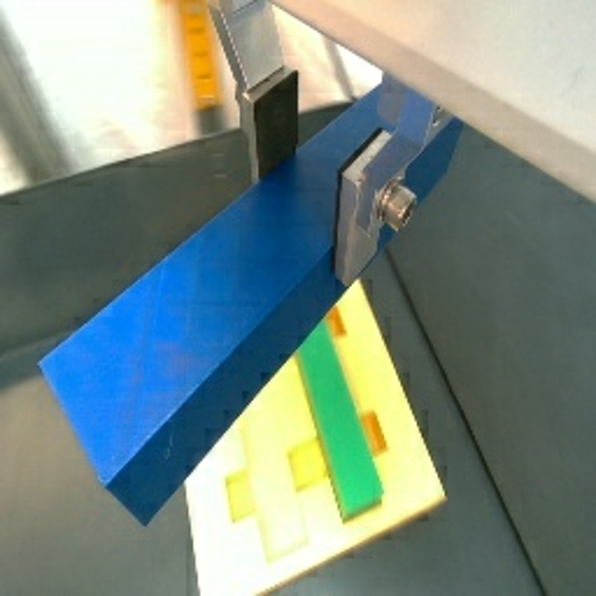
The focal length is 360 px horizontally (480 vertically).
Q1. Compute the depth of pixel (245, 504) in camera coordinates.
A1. about 33.5 cm

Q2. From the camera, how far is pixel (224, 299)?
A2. about 12.9 cm

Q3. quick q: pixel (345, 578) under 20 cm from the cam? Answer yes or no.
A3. no

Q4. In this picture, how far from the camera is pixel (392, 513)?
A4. about 33.1 cm

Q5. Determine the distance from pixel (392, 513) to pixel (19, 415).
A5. about 42.4 cm

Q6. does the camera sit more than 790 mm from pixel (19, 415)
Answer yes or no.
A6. no

